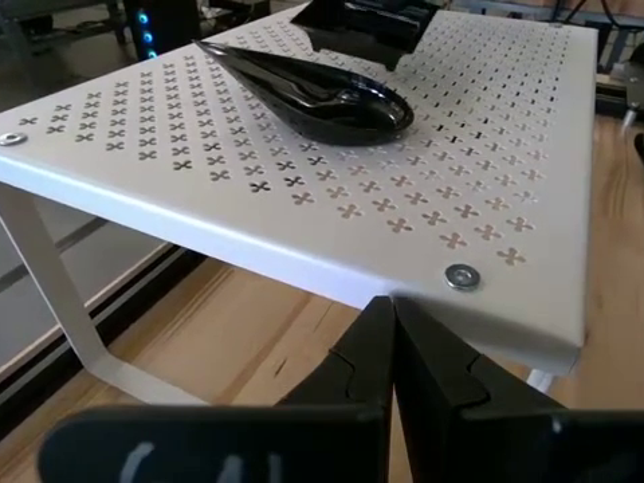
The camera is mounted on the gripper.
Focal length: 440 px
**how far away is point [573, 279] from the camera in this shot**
4.2 inches

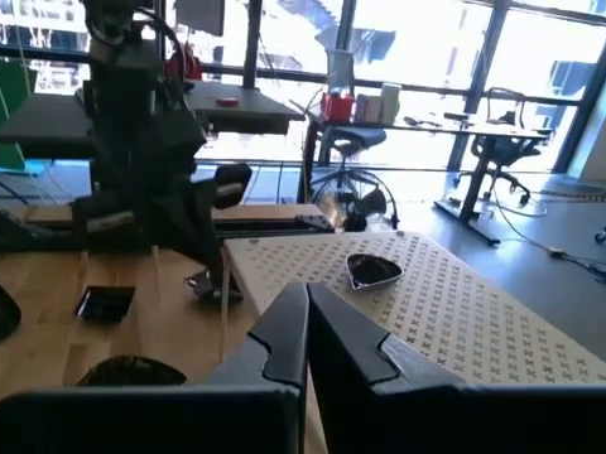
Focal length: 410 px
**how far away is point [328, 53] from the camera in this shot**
123.7 inches

